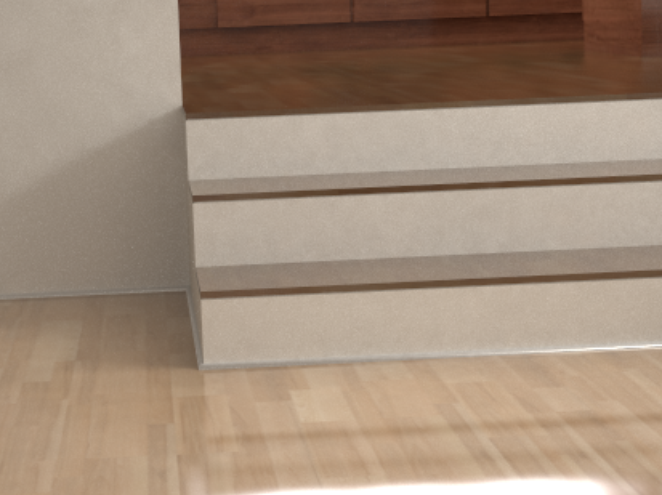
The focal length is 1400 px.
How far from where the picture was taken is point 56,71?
3292mm

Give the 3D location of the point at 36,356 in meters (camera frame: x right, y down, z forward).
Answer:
(-0.60, 0.22, 2.81)

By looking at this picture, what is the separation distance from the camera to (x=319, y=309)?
2.71 m

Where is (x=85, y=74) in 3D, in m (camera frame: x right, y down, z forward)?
(-0.59, -0.41, 3.30)

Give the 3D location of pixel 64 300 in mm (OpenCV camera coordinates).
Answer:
(-638, 127, 3333)

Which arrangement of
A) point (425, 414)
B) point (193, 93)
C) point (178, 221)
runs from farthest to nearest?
point (193, 93) > point (178, 221) > point (425, 414)

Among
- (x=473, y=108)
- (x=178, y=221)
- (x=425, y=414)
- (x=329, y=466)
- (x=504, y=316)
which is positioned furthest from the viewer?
(x=178, y=221)

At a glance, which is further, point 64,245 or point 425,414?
point 64,245

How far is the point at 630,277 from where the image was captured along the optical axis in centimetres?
278

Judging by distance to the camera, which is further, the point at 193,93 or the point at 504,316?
the point at 193,93

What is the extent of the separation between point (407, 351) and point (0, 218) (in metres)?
1.14

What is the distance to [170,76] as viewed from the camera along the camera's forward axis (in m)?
3.33

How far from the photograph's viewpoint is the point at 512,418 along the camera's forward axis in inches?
92.9

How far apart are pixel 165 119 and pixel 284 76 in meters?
1.14

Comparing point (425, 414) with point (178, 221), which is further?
point (178, 221)

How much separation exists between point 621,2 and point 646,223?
2124 millimetres

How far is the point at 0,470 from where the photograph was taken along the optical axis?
6.99ft

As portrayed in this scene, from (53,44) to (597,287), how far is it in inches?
54.7

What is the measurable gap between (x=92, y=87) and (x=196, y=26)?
3.01 meters

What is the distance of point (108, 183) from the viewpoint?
3.36 meters

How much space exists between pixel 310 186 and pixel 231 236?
0.20 metres

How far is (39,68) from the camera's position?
329 cm

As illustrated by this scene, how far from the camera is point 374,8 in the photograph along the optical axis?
6336 mm
